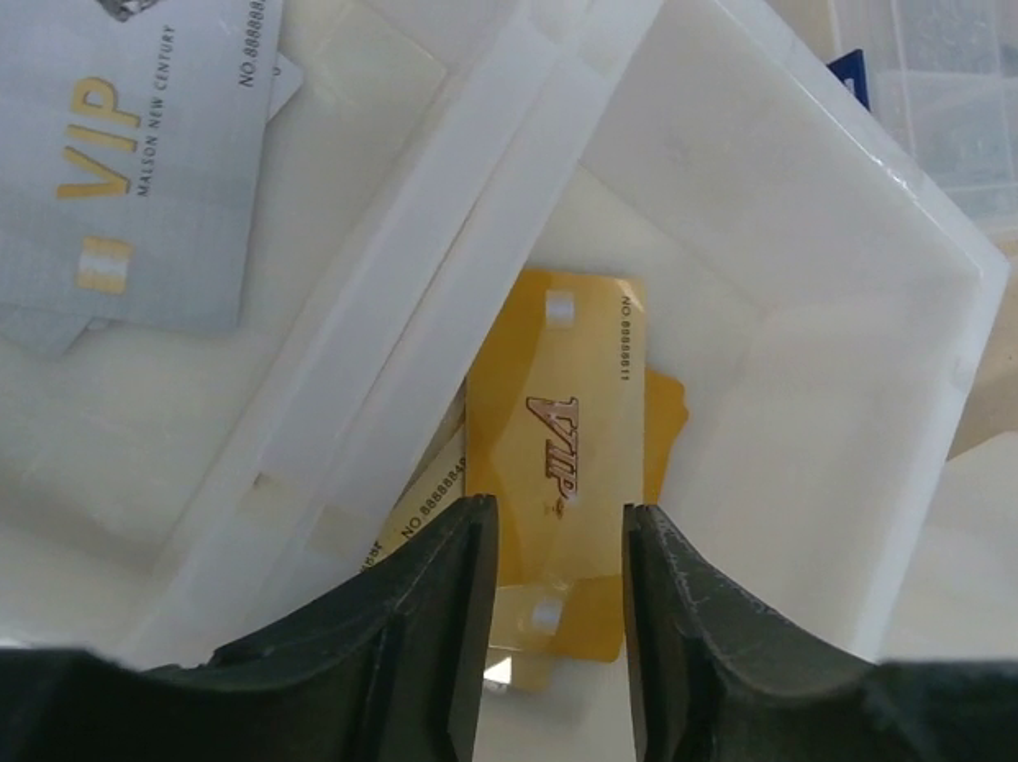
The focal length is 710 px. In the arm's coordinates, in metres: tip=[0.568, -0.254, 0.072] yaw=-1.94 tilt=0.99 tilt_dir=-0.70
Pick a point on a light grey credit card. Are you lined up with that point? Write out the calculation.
Light grey credit card: pixel (109, 113)
Going straight down, the gripper lands at: (485, 499)
Error right in the image ≈ -0.089 m
Error up in the image ≈ 0.085 m
Image right, in the arm's axes = (cos(yaw), sin(yaw)) = (cos(-1.94), sin(-1.94)) = (-0.361, -0.933)
Image up, in the arm's axes = (-sin(yaw), cos(yaw)) = (0.933, -0.361)
Move = error right × image right + error up × image up = -0.089 × (-0.361, -0.933) + 0.085 × (0.933, -0.361) = (0.111, 0.052) m
Goal = tip + move = (0.568, -0.254) + (0.111, 0.052) = (0.679, -0.202) m
Length of the move = √(0.111² + 0.052²) = 0.123 m
Lined up (within 0.02 m)? 0.123 ≥ 0.02, so no
